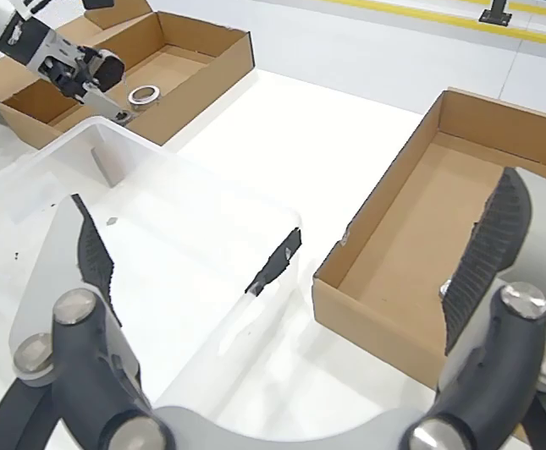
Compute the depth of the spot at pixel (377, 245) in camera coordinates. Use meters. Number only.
0.423
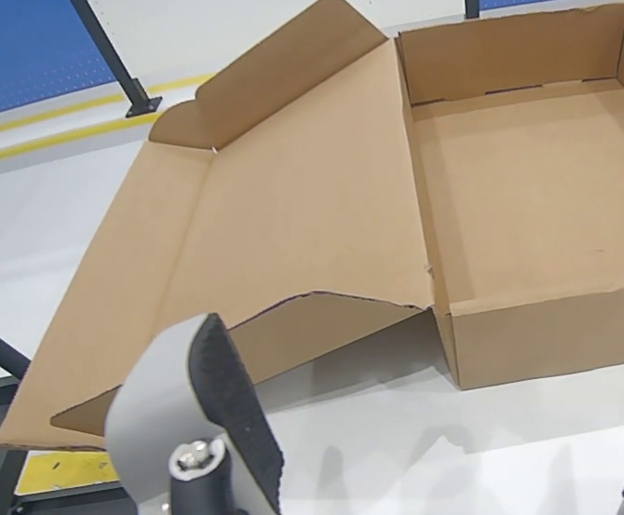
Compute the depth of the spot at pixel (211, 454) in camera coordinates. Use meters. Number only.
0.089
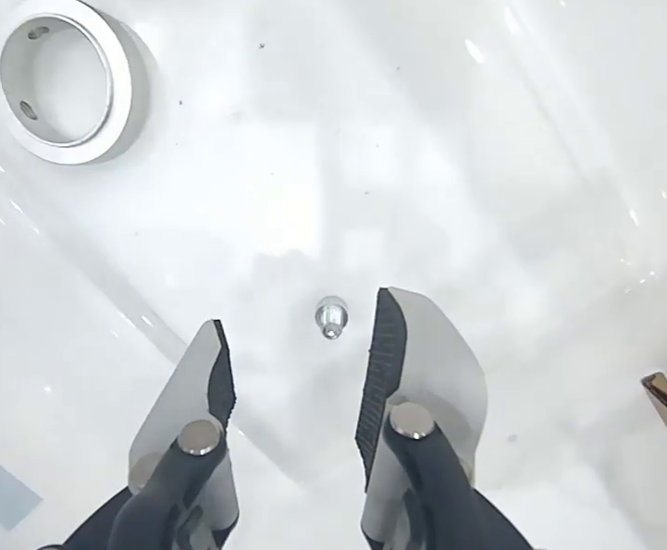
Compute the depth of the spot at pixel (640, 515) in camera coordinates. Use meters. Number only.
0.210
